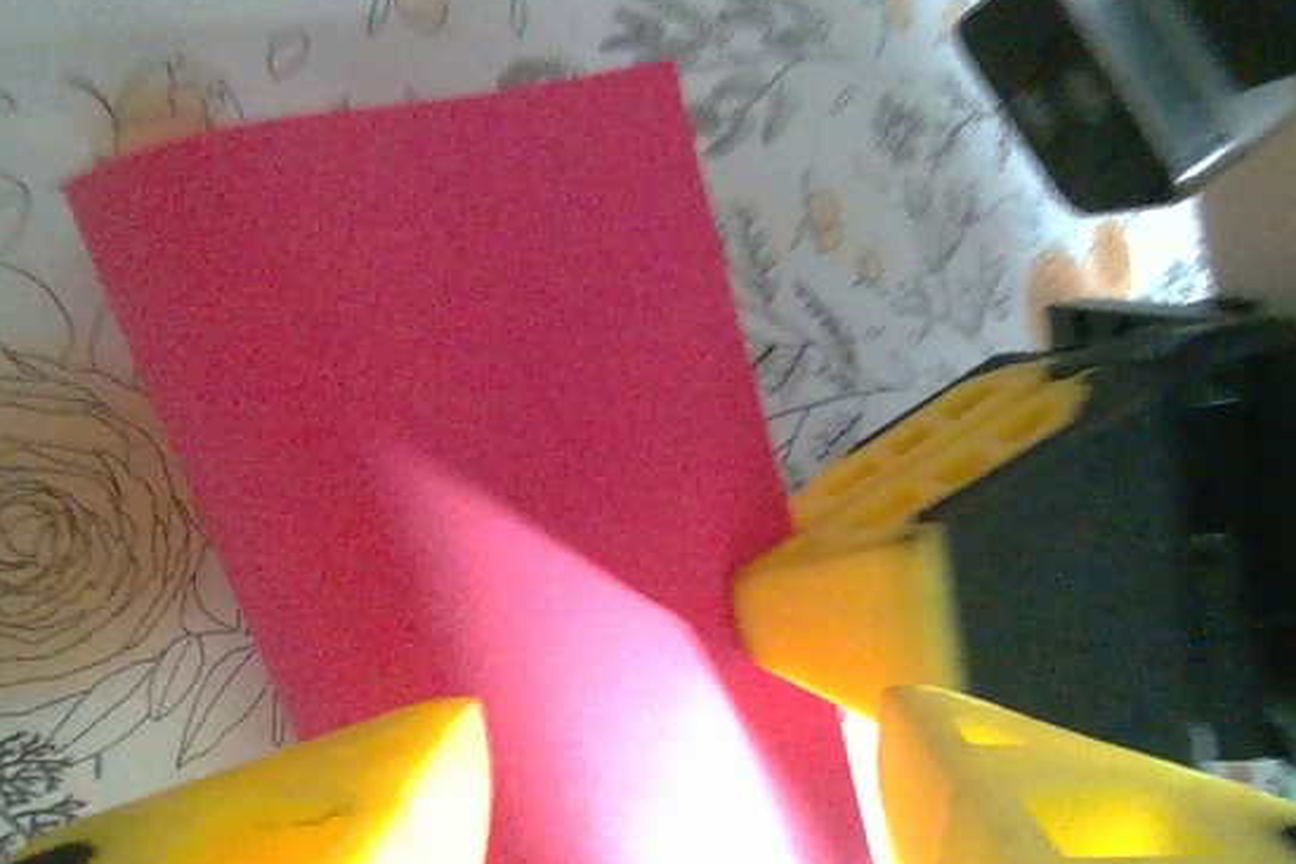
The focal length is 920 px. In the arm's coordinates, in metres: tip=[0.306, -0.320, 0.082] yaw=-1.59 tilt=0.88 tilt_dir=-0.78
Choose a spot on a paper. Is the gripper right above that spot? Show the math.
Paper: at (435, 341)
Going straight down, the gripper lands at: (493, 690)
Error right in the image ≈ -0.013 m
Error up in the image ≈ 0.046 m
Image right, in the arm's axes = (cos(yaw), sin(yaw)) = (cos(-1.59), sin(-1.59)) = (-0.019, -1.000)
Image up, in the arm's axes = (-sin(yaw), cos(yaw)) = (1.000, -0.019)
Move = error right · image right + error up · image up = -0.013 · (-0.019, -1.000) + 0.046 · (1.000, -0.019) = (0.046, 0.012) m
Target = tip + move = (0.306, -0.320) + (0.046, 0.012) = (0.352, -0.308) m
Length of the move = √(0.046² + 0.012²) = 0.048 m
Lined up (within 0.02 m)? 0.048 ≥ 0.02, so no
